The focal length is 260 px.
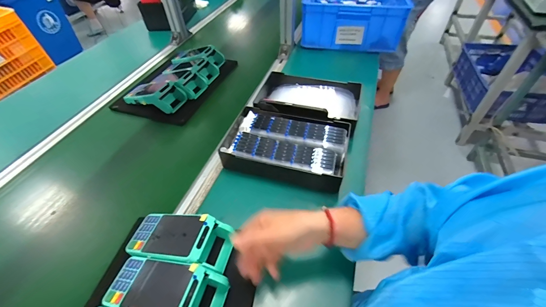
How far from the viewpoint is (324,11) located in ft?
2.70

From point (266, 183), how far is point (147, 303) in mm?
382

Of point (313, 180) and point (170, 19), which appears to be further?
point (170, 19)

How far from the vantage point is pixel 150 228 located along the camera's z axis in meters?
0.44

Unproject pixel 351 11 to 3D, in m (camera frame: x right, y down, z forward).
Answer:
(0.245, -0.446, 0.803)

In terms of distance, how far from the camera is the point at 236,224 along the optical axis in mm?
507

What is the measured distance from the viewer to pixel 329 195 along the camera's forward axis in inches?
19.70

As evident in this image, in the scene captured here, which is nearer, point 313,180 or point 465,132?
point 313,180

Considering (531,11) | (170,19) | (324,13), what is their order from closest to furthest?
(324,13) → (170,19) → (531,11)

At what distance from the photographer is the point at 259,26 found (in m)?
1.69

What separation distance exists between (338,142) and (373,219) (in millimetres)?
214

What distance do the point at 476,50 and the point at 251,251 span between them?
208.2 centimetres

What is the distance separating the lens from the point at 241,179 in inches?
20.99

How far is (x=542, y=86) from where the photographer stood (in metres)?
1.28

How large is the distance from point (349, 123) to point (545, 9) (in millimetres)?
1249

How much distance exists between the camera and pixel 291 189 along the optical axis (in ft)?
1.69

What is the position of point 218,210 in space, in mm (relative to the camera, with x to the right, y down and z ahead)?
(-108, 114, 511)

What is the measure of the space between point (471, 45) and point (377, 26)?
131.9 cm

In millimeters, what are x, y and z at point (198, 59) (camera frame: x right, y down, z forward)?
(-225, -287, 778)

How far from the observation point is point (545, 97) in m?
1.30

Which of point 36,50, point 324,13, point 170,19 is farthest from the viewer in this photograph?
point 36,50

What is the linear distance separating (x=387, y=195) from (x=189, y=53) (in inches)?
35.96

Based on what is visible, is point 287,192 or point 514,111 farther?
point 514,111
